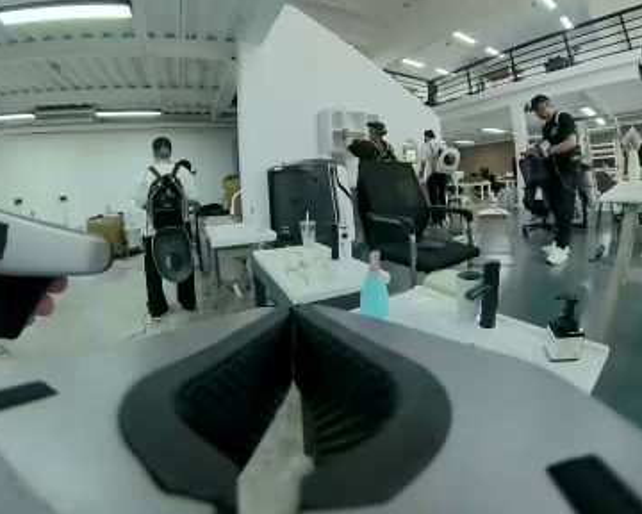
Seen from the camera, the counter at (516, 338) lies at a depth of 2.0 feet.
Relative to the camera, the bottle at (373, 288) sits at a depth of 2.6 feet.
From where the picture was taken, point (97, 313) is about 7.2 feet away.
